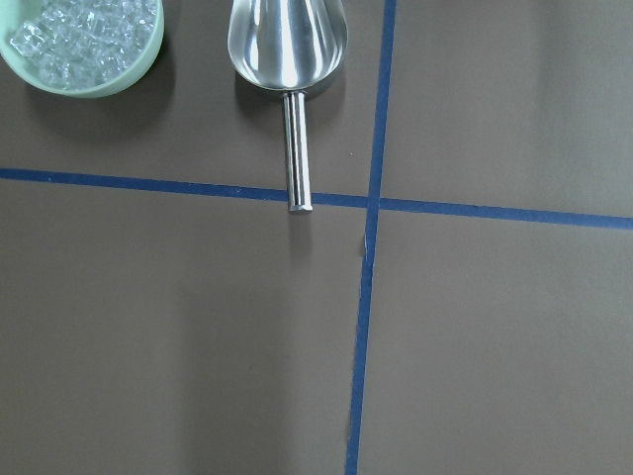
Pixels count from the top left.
### How far is the spot at pixel [26, 203] from where the picture was taken? Round it.
Measured from the camera, the spot at pixel [26, 203] is 16in away.

### I want to know how far the spot at pixel [431, 59] is from the camera. Round it.
The distance between the lens and the spot at pixel [431, 59] is 16in.

### What's the camera depth reading for the spot at pixel [236, 143]? Round it.
From where the picture was taken, the spot at pixel [236, 143] is about 16in away.

### the depth at the spot at pixel [66, 200]? Round it.
The distance between the camera and the spot at pixel [66, 200] comes out to 16in.

